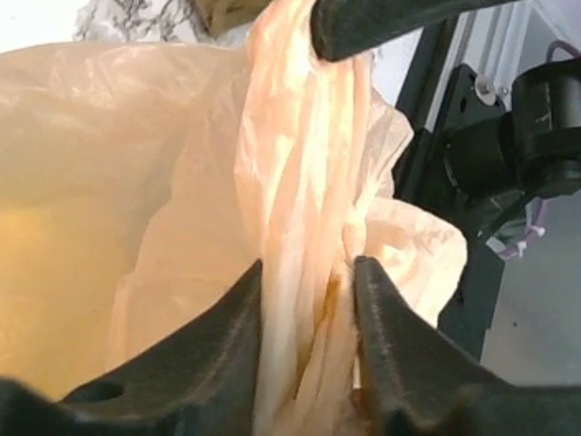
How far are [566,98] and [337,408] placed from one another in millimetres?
374

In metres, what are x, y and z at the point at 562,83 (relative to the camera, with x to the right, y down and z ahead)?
(0.184, -0.091, 0.420)

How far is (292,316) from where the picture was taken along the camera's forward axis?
11.3cm

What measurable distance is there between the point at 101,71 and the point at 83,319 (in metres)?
0.097

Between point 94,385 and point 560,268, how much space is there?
60.1 centimetres

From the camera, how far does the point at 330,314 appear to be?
117 millimetres

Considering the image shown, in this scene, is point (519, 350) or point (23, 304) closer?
point (23, 304)

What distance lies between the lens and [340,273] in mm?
121

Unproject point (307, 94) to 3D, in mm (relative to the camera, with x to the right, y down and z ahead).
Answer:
(3, -21, 109)

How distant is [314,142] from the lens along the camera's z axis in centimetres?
11.2

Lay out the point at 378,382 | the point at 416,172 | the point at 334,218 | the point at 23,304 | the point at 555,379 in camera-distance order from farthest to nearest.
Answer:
the point at 555,379 → the point at 416,172 → the point at 23,304 → the point at 334,218 → the point at 378,382

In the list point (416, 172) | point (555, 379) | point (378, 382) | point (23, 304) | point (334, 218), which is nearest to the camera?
point (378, 382)

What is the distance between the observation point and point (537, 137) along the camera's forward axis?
1.403 ft

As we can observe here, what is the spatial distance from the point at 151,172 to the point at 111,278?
0.046m

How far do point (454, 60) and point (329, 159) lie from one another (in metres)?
0.496

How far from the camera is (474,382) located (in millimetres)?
77

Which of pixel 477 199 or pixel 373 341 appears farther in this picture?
pixel 477 199

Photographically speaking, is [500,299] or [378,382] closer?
[378,382]

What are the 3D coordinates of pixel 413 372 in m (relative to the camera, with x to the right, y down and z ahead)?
(0.016, 0.019, 0.081)

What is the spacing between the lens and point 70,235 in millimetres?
265

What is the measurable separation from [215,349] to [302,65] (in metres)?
0.047

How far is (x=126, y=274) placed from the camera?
0.877 ft

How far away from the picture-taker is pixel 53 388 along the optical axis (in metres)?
0.252
